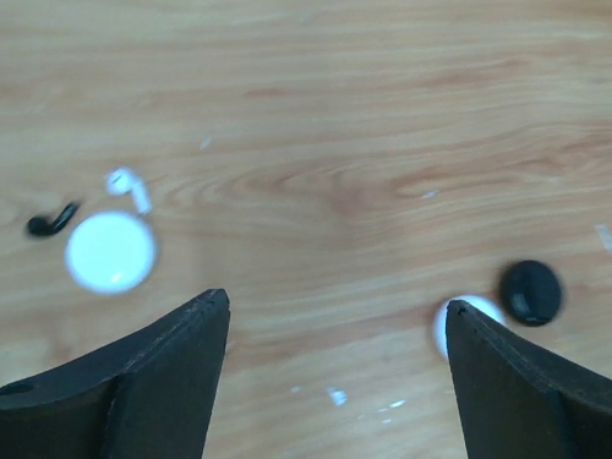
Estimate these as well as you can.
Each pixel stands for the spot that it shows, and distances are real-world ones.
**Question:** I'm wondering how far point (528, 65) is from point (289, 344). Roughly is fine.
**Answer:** 302 millimeters.

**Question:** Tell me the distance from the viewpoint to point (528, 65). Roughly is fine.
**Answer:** 394 millimeters.

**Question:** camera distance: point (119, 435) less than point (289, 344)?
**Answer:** Yes.

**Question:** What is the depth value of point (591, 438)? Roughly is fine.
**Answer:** 59 millimeters.

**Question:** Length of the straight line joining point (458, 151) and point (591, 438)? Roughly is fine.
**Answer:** 328 millimeters.

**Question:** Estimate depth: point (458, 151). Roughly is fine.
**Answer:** 365 millimeters.

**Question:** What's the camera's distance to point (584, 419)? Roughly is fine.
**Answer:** 61 millimeters.

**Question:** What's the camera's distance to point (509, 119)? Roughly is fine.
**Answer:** 379 millimeters.

